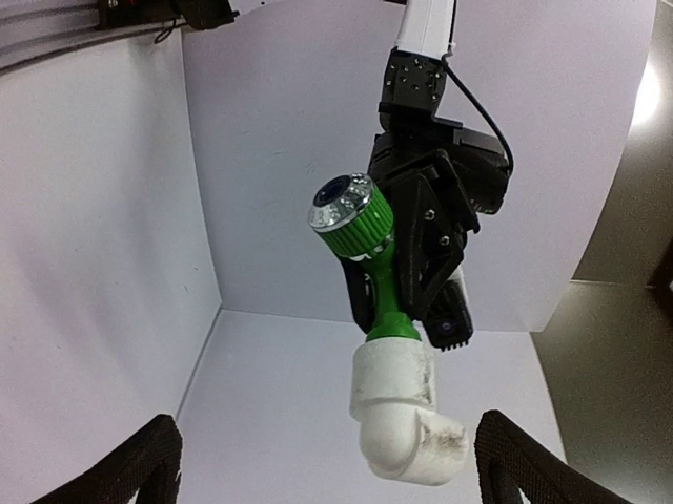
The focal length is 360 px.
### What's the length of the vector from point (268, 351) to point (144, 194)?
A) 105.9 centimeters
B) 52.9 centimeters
B

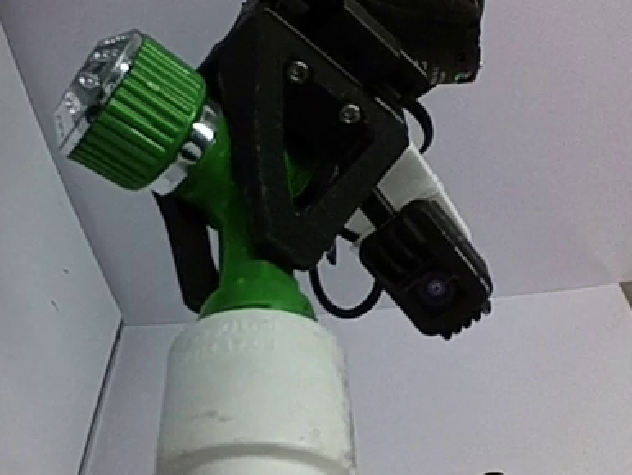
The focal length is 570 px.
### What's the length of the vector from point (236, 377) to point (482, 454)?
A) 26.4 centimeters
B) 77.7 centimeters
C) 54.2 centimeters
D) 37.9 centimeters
B

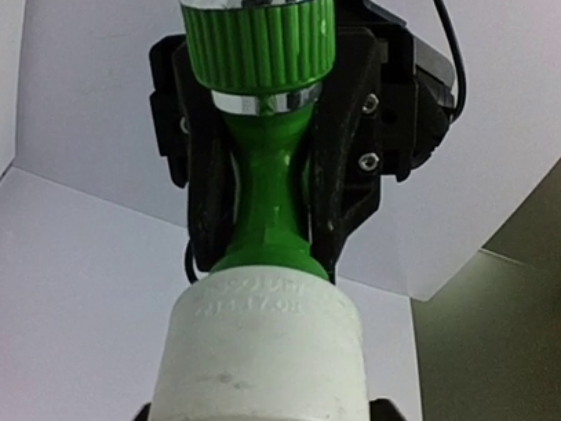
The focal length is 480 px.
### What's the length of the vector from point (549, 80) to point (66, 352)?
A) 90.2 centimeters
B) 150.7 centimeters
A

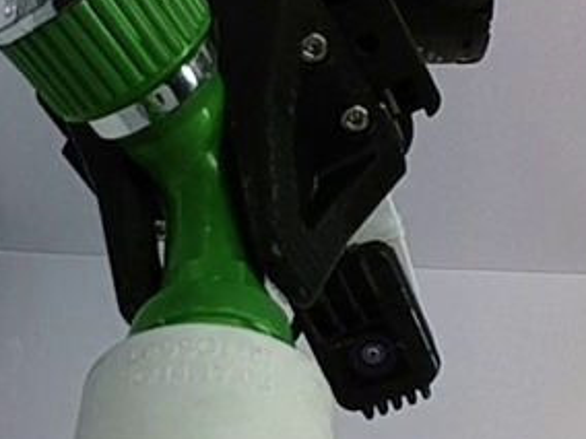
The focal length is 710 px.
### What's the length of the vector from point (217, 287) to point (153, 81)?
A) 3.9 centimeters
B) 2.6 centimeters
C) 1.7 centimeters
A

